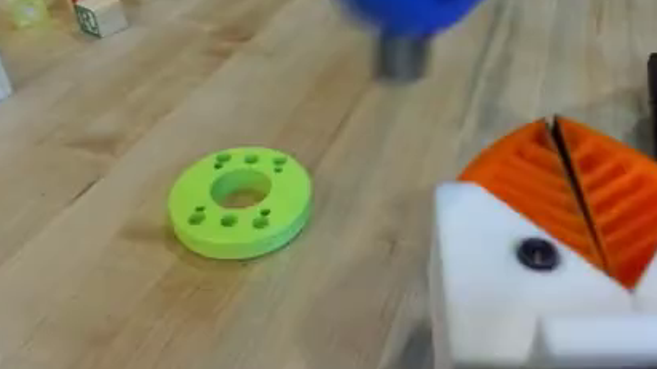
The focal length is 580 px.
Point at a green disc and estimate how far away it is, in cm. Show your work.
Pixel: (242, 192)
Edges: (168, 202), (309, 202)
Size in the image = 309 - 168 = 141 px
True size ≈ 8.7 cm
Depth = focal length * true size / size in the image = 580 * 8.7 / 141 = 35.8 cm
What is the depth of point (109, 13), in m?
0.551
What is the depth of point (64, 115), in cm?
45.6
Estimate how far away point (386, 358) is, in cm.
30.8
